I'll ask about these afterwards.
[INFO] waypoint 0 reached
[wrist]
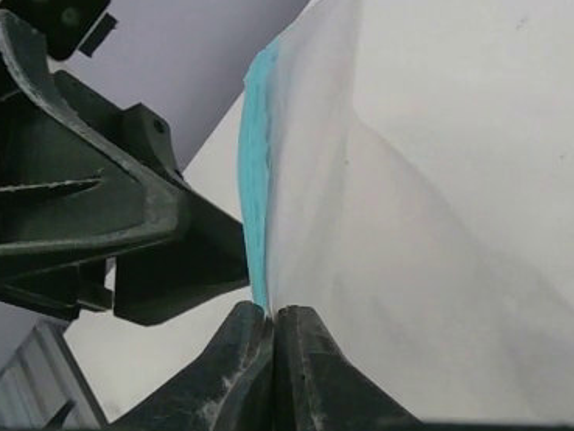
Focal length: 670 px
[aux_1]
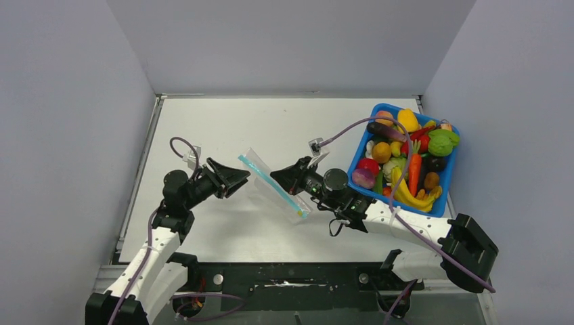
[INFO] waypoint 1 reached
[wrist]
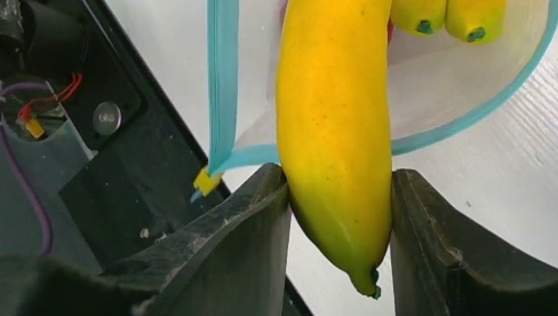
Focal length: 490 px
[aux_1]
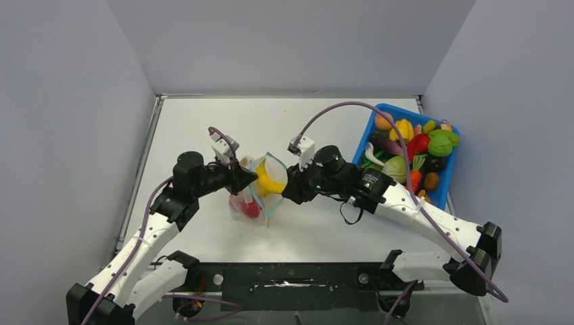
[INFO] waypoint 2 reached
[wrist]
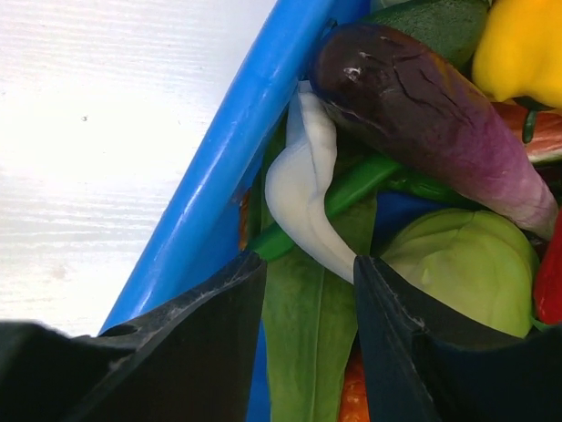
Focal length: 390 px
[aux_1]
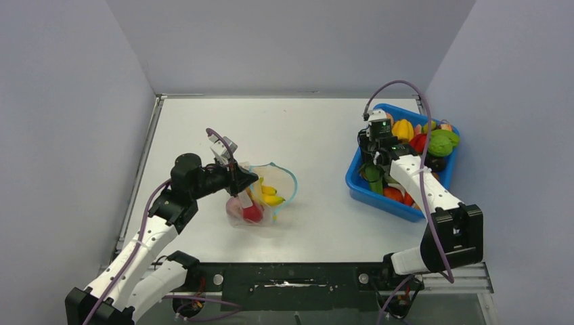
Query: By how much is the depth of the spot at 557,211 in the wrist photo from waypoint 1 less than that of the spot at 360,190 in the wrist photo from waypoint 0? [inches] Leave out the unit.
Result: 7.0
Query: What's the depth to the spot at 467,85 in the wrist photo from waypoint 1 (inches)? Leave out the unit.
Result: 13.2
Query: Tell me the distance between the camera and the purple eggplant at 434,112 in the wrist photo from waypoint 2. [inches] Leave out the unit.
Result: 5.3
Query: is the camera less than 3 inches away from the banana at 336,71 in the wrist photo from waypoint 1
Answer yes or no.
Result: No.
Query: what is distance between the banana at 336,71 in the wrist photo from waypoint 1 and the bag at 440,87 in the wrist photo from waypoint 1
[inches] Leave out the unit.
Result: 9.0
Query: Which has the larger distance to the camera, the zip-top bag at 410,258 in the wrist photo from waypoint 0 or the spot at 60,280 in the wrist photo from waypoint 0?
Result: zip-top bag at 410,258 in the wrist photo from waypoint 0
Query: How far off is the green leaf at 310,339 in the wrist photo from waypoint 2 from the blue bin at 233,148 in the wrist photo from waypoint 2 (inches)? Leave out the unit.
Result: 4.5
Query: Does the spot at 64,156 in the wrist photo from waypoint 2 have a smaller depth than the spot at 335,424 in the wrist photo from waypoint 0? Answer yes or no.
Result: No.
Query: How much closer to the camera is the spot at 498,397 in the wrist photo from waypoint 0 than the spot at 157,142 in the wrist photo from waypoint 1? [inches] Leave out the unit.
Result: 3.8
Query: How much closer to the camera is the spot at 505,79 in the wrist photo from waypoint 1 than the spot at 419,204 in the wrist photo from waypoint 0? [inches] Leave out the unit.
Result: 5.0
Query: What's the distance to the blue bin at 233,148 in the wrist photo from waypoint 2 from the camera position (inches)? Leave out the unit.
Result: 5.5
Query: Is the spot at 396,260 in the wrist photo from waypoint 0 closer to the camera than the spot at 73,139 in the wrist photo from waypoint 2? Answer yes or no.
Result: No.
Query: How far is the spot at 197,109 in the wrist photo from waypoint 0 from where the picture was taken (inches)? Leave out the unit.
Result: 28.3
